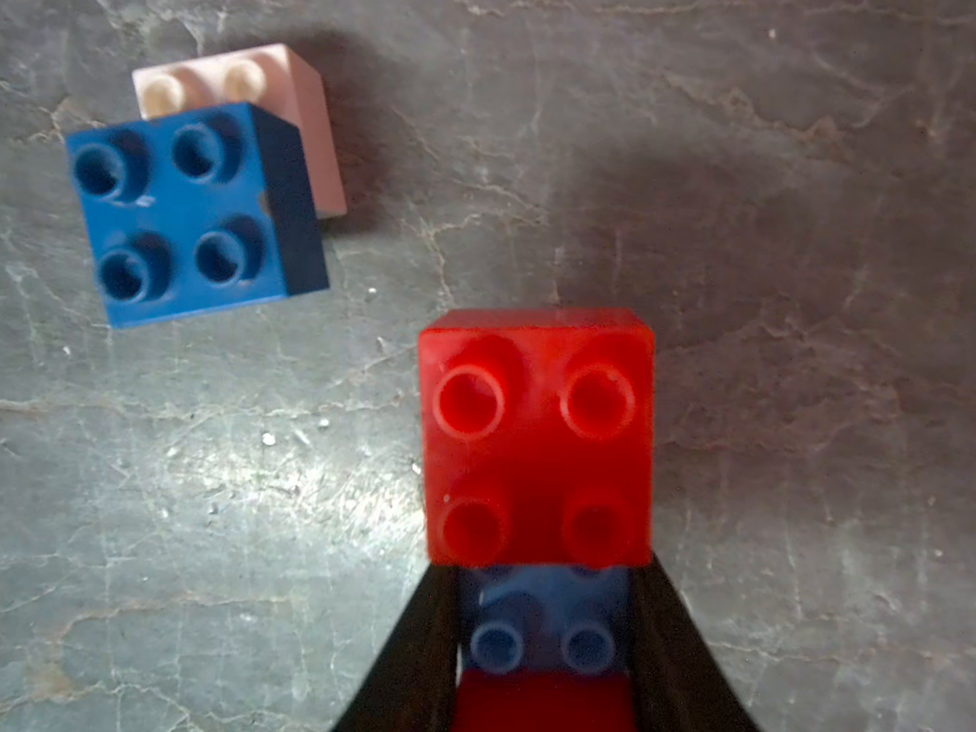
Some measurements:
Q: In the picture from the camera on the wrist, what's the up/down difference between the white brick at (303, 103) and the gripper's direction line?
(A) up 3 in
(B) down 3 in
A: (A) up 3 in
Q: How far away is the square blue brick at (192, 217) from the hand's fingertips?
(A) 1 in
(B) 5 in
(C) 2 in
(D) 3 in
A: (D) 3 in
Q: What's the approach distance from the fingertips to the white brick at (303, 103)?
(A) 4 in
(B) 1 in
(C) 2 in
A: (C) 2 in
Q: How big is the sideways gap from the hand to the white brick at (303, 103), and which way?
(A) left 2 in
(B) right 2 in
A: (A) left 2 in
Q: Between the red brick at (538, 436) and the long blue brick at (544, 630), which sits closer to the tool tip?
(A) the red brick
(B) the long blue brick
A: (B) the long blue brick
